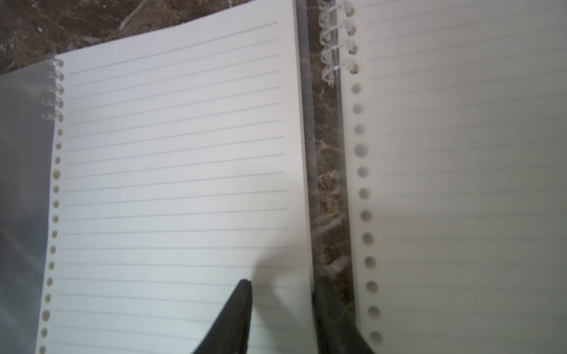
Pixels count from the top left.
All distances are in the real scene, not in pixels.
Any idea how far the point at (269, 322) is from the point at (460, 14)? roughly 0.162 m
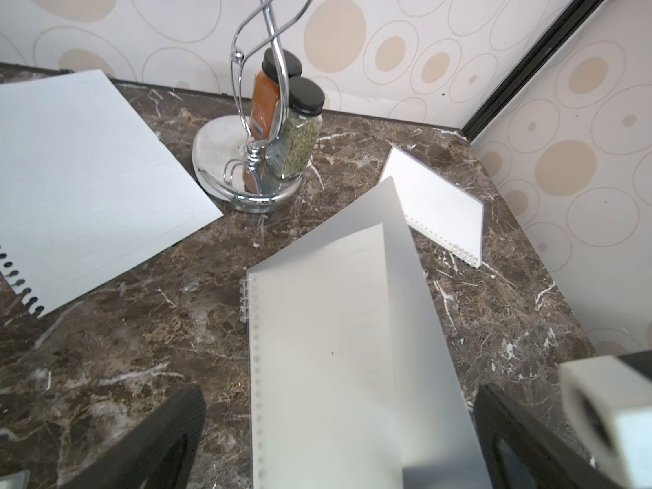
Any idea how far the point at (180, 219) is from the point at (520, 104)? roughly 0.719 m
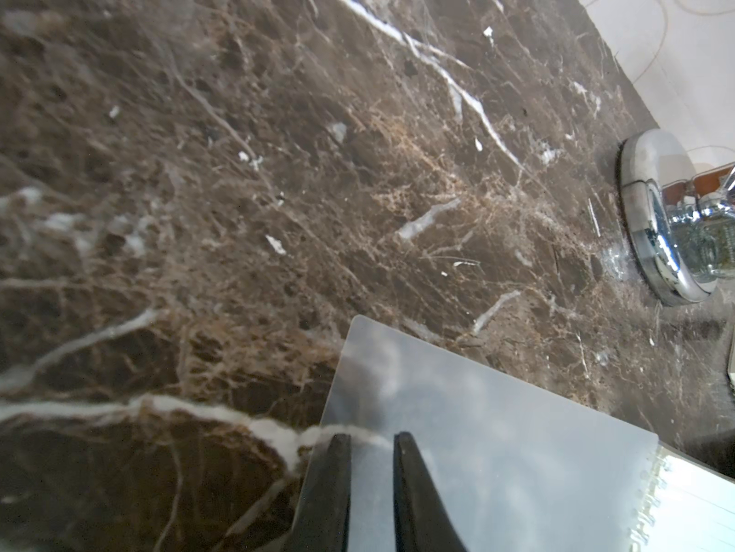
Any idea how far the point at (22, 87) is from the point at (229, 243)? roughly 0.056 m
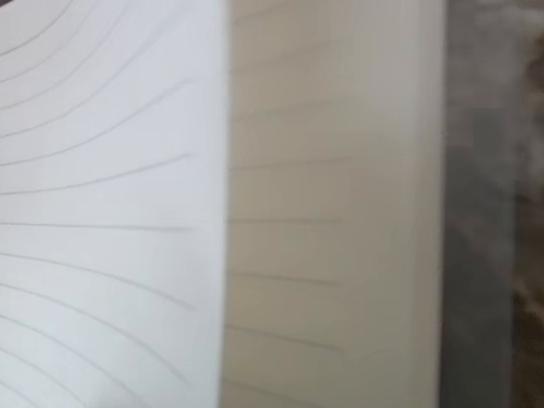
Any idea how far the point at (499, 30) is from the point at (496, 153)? roughly 0.016 m
